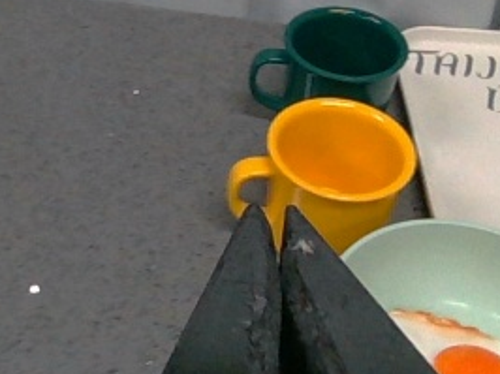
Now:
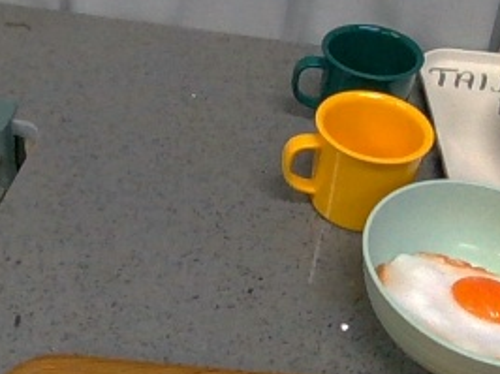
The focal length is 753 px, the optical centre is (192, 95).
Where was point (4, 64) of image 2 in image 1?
out of view
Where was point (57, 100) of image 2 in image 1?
out of view
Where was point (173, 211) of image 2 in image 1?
[96, 250]
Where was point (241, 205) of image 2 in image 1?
[180, 240]
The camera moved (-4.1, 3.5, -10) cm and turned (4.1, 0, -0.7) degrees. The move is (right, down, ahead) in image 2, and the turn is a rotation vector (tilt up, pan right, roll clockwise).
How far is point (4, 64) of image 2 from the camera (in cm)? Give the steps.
Same point in image 1: out of view, so can't triangulate
Depth ≈ 64.7 cm
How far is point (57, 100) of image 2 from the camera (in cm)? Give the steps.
Same point in image 1: out of view, so can't triangulate
Depth ≈ 60.5 cm
